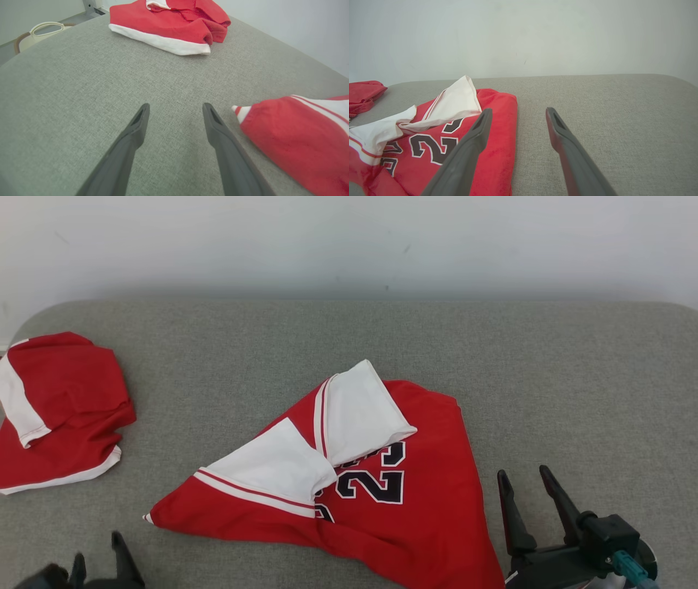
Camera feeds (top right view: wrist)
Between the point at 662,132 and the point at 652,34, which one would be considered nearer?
the point at 662,132

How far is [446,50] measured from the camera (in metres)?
0.571

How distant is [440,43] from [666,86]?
766mm

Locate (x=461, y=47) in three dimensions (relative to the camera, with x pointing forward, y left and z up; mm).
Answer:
(553, 260, 253)

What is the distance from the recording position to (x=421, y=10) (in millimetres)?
497

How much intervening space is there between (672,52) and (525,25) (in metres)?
0.521

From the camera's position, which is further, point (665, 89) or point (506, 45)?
point (506, 45)

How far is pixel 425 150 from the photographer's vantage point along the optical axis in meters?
0.204

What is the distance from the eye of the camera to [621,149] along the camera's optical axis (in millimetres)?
176

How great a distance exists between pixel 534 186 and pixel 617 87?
0.953ft

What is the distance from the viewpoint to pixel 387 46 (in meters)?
0.606

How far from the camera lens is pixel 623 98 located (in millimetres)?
263

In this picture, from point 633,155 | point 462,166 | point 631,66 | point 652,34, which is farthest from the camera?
point 631,66

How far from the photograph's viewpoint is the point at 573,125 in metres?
0.215

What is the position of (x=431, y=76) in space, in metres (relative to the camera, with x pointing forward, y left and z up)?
(0.656, 0.461, 0.160)

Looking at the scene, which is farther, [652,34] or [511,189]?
[652,34]

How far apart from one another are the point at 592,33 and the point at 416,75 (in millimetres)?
819

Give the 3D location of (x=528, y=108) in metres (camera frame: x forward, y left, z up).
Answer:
(0.264, -0.010, 0.000)

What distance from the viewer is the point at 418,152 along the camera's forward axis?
0.670 ft

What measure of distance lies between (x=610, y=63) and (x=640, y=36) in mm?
117

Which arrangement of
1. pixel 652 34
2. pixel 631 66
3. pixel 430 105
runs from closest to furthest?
pixel 430 105
pixel 652 34
pixel 631 66

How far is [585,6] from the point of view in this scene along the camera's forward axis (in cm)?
41.5

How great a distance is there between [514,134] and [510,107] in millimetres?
48
